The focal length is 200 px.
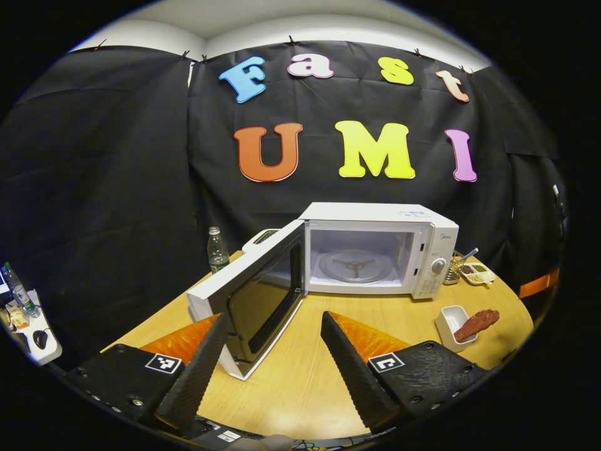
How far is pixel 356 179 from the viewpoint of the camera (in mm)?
803

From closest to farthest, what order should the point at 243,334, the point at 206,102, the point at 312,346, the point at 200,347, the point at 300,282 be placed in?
the point at 200,347, the point at 243,334, the point at 312,346, the point at 300,282, the point at 206,102

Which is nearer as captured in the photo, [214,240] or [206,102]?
[214,240]

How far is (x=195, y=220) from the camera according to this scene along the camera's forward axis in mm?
837

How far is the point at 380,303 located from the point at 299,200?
558 mm

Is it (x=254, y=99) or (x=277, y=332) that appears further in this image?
(x=254, y=99)

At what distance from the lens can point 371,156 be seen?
0.775m

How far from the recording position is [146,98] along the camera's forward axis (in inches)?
19.80

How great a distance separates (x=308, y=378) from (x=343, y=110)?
1.019 metres

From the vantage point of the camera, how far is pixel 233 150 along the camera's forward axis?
0.801 meters

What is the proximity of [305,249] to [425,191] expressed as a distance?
654 millimetres

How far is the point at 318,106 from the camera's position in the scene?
746 mm

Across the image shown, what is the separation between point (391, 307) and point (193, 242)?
2.811 feet

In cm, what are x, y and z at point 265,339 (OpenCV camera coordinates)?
(-5.8, 23.5, 30.7)

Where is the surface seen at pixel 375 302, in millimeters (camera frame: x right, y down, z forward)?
(202, 228, 467)

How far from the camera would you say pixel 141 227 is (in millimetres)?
639

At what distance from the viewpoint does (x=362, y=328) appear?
0.365ft

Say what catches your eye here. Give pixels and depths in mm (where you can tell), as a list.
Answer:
- dish (453, 322)
- water bottle (218, 250)
- meat (477, 322)
- white microwave (380, 250): 673 mm
